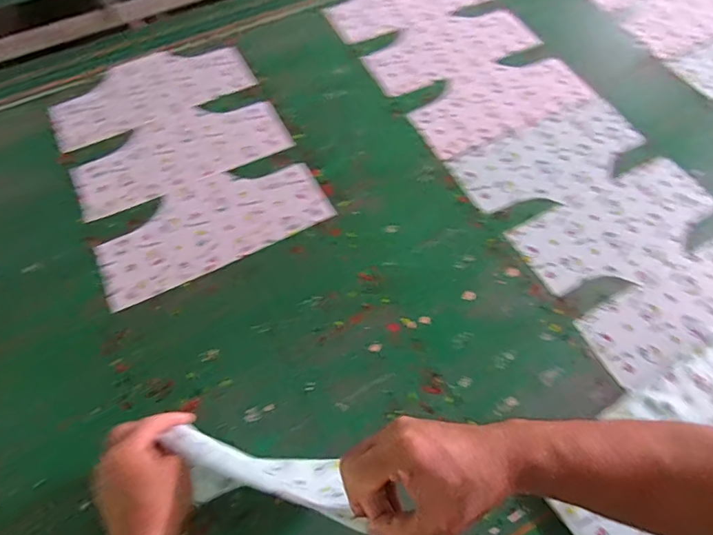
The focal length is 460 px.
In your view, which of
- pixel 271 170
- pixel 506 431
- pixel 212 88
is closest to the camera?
pixel 506 431

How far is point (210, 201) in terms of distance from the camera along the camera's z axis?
76.4 centimetres

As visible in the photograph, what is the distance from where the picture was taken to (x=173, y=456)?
484mm

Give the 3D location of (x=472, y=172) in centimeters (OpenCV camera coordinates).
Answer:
(19.3, -15.5, 75.4)

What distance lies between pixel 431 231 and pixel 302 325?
0.237 metres

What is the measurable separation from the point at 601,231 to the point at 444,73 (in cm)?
42.7

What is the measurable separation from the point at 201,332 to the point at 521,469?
465mm

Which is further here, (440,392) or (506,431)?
(440,392)

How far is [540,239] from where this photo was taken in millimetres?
677

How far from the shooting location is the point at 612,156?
0.747 m

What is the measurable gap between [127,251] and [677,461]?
0.727 metres

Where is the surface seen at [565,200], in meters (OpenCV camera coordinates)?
(0.333, -0.106, 0.707)

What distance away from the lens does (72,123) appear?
0.862 m

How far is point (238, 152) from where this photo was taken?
2.648ft

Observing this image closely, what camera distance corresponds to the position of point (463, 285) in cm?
64.9

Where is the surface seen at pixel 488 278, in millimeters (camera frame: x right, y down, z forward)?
(193, 16, 654)

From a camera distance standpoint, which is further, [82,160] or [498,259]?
[82,160]

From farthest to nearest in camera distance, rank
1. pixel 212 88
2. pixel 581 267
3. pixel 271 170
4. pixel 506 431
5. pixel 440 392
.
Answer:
1. pixel 212 88
2. pixel 271 170
3. pixel 581 267
4. pixel 440 392
5. pixel 506 431

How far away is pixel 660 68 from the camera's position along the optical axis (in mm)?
884

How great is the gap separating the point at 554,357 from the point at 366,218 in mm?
343

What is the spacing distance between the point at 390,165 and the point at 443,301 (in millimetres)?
260

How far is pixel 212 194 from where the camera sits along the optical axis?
772mm

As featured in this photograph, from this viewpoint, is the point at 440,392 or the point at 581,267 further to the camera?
the point at 581,267
